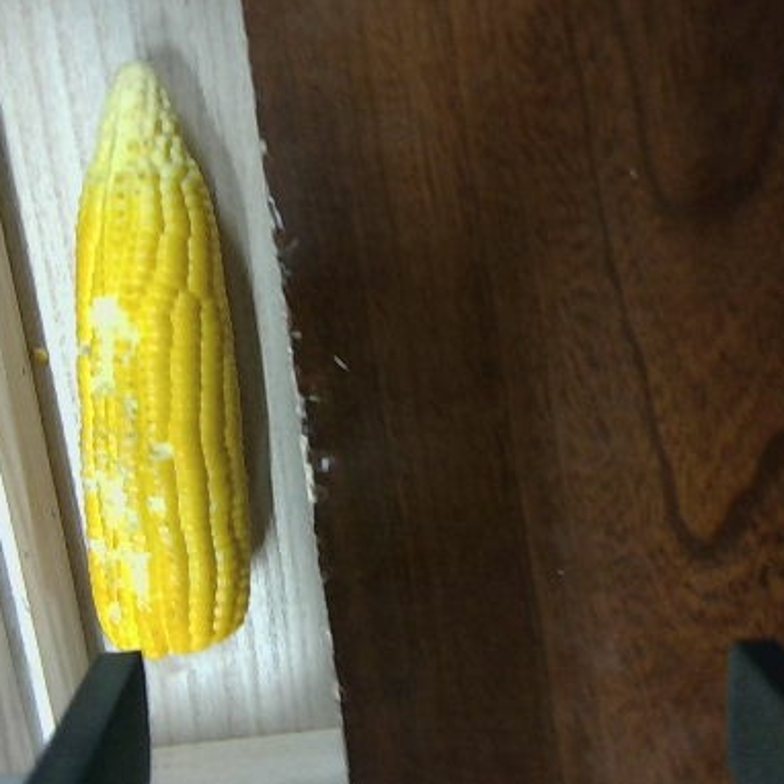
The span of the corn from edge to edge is 1.8 inches.
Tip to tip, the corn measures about 7.0 inches.
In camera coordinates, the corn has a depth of 10.8 inches.
